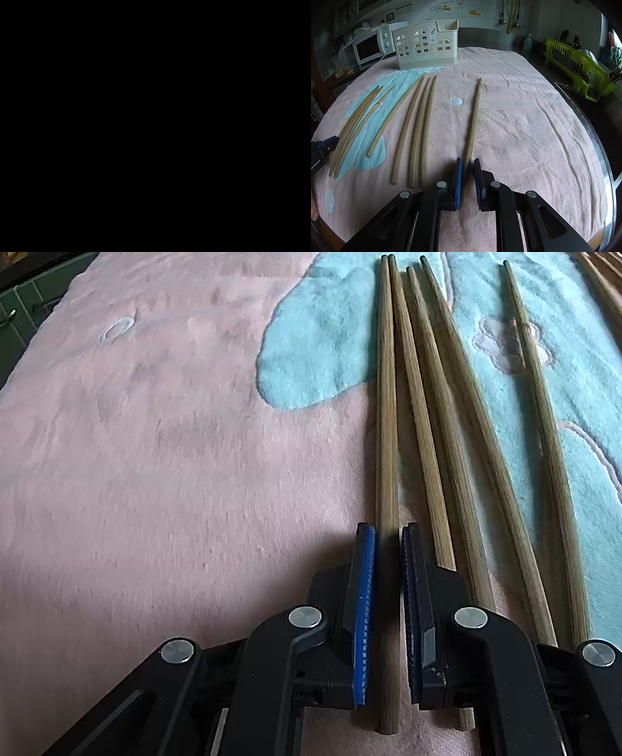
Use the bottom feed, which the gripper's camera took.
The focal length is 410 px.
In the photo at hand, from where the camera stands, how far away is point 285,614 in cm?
8.6

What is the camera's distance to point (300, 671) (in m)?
0.08

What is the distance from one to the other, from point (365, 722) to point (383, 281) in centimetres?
20.6

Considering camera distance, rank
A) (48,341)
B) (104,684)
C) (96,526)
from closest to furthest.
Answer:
(104,684), (96,526), (48,341)

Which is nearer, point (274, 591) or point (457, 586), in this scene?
point (457, 586)

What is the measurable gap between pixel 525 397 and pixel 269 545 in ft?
0.38

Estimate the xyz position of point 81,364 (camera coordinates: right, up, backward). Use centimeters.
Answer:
(-14.9, 7.9, -22.3)

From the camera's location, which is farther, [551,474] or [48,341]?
[48,341]

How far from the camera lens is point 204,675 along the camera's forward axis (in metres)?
0.08

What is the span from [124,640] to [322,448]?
0.337 ft

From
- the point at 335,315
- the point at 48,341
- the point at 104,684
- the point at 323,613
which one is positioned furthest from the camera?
the point at 48,341

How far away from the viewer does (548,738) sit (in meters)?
0.05

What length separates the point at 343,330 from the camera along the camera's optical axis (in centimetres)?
18.7

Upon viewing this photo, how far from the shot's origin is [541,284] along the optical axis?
0.586 feet

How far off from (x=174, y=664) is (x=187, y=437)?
11.5 centimetres

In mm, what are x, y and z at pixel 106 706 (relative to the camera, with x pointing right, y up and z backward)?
(-39, -39, -64)

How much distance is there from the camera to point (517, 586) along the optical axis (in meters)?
0.12

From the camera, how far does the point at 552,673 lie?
6.9cm

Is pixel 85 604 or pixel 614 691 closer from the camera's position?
pixel 614 691

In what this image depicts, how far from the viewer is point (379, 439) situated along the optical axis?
149 mm

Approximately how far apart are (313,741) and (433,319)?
0.605 ft

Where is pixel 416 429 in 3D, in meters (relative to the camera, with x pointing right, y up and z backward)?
(0.039, 0.028, -0.149)

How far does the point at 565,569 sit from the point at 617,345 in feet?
0.41
